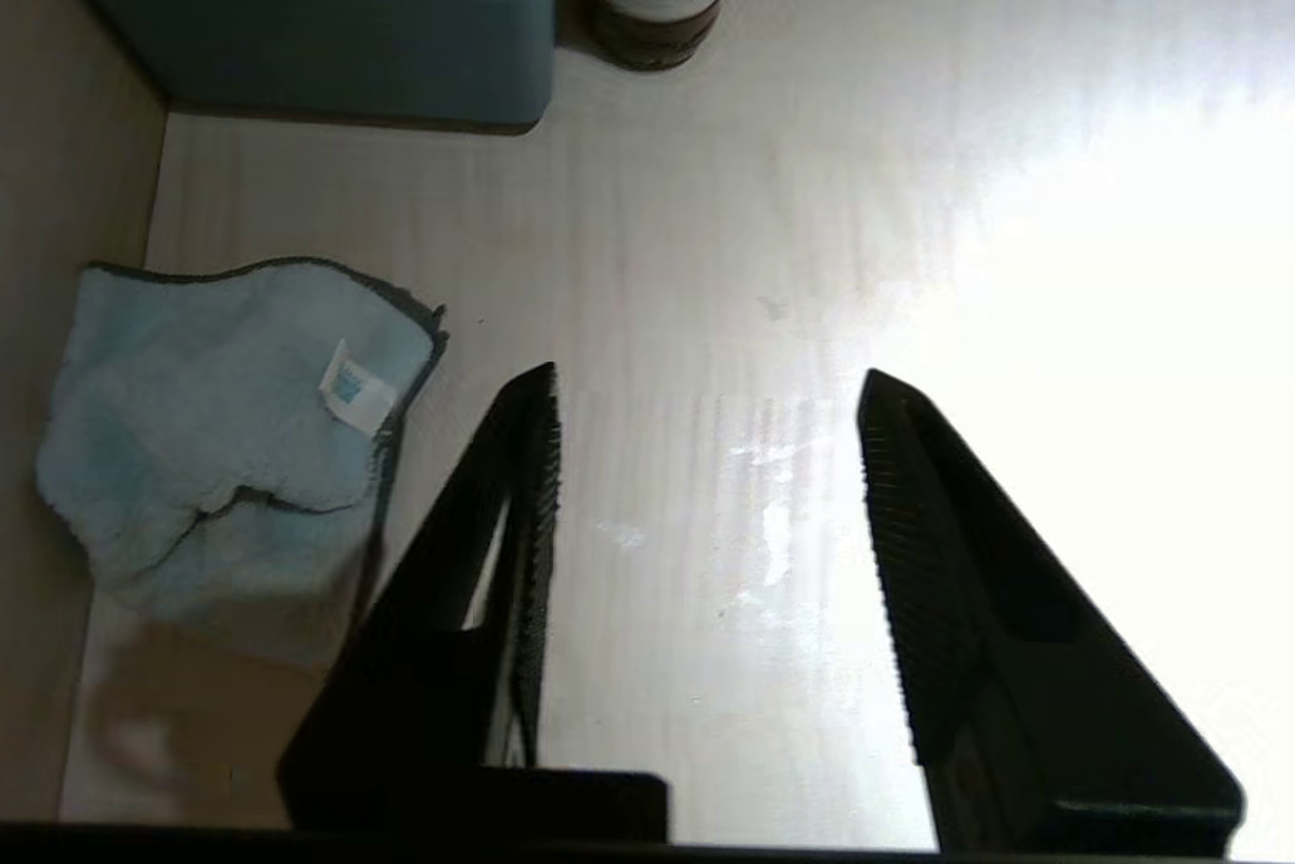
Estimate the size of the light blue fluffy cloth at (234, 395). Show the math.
True size ~ 14.3 cm
Edges: (159, 620), (280, 259)
Apparent size = sqrt((280 - 159)**2 + (620 - 259)**2) = 381 px
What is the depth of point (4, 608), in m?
0.26
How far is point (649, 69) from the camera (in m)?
0.37
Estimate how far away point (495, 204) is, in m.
0.35
